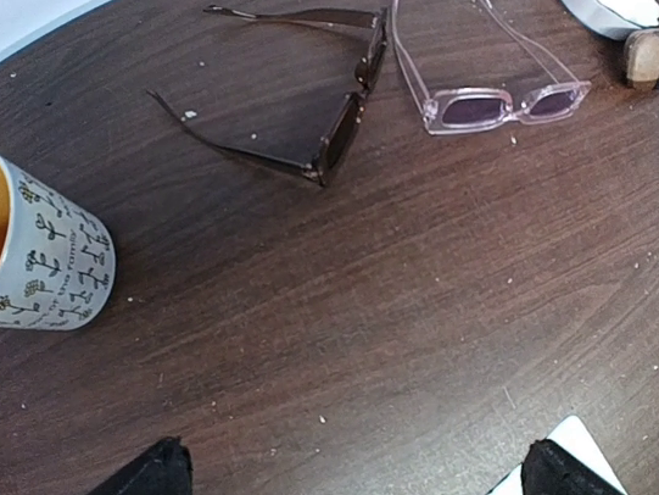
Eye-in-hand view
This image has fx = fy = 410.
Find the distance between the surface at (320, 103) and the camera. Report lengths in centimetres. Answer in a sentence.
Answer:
Its depth is about 29 centimeters.
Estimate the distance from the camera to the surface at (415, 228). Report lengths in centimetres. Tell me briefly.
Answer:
28 centimeters or so.
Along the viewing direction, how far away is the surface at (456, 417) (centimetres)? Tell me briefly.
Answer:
25 centimeters from the camera.
